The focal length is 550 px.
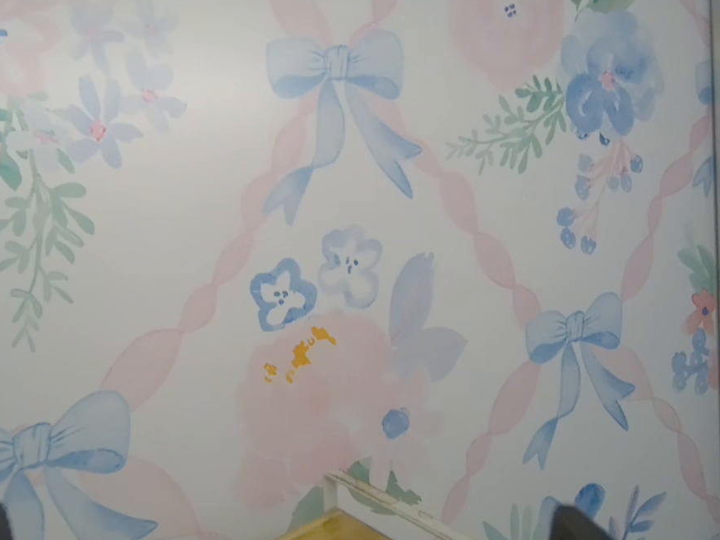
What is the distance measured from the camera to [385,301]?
0.548 meters

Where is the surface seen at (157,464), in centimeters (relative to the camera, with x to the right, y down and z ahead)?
(-16.9, 14.9, 44.7)

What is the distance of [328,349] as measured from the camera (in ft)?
1.709

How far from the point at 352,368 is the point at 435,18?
13.21 inches

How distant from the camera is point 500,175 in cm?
60.8

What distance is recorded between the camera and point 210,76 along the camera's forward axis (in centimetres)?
44.9

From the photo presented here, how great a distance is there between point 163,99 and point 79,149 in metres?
0.079

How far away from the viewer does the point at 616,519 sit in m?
0.718

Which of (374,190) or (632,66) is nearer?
(374,190)

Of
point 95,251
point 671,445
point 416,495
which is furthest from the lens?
point 671,445

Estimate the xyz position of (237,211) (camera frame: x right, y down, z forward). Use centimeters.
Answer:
(-10.9, -4.8, 46.8)

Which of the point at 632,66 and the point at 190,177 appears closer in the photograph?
the point at 190,177

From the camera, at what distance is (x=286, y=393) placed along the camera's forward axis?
50.2cm

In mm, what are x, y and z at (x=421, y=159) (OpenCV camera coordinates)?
(56, -104, 559)

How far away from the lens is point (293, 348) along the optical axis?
50.3 centimetres

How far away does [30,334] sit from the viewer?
1.281 ft

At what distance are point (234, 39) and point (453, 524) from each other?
49.2 centimetres

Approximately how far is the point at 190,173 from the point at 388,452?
1.029ft

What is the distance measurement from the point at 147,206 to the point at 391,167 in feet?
0.778

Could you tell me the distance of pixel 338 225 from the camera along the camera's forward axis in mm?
518

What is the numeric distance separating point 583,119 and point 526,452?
1.146 feet

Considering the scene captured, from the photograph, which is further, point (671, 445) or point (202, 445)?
point (671, 445)

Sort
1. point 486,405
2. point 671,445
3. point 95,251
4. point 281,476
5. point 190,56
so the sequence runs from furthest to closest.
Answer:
1. point 671,445
2. point 486,405
3. point 281,476
4. point 190,56
5. point 95,251
